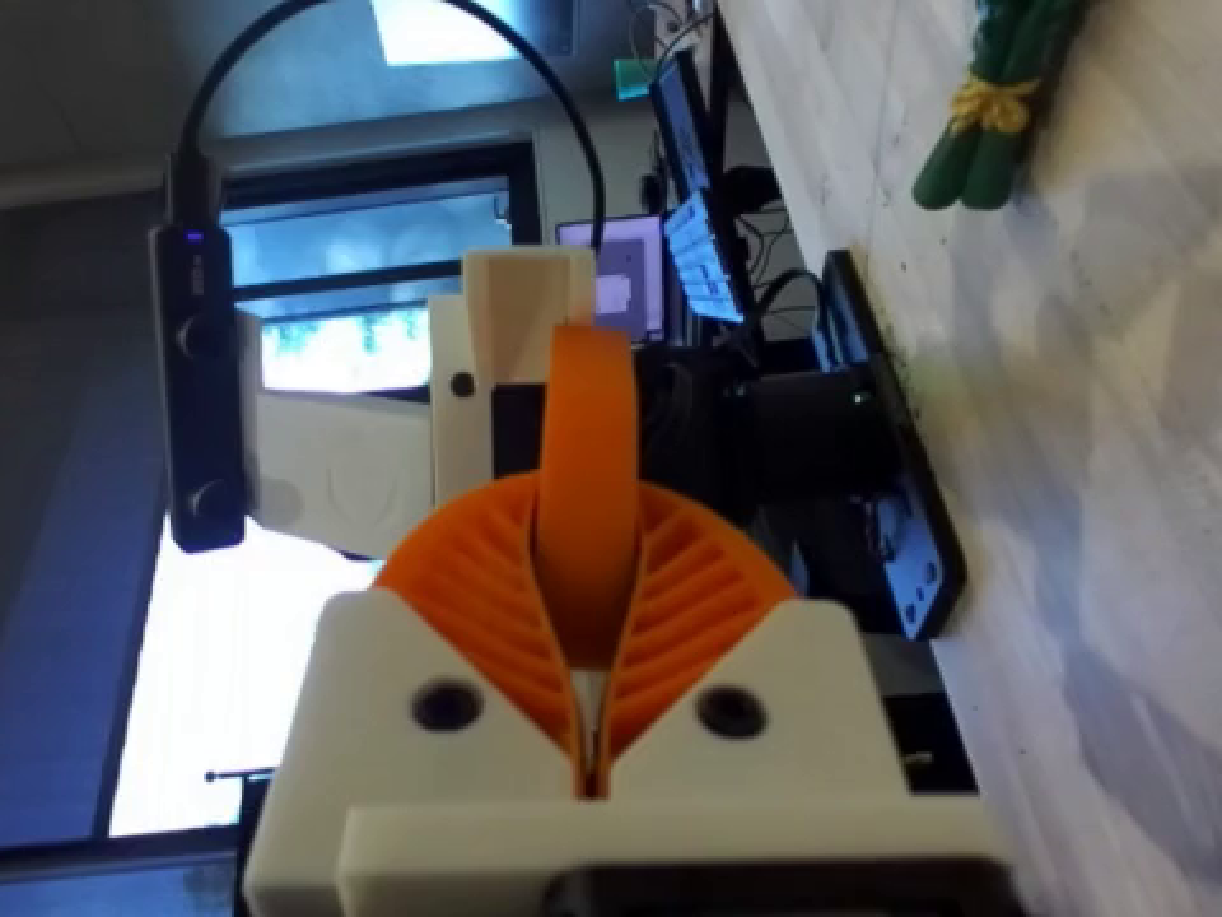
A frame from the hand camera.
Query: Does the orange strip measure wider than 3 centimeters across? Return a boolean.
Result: false
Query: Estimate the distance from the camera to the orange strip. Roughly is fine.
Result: 15 centimeters
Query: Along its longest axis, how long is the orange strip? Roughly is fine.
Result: 6 centimeters
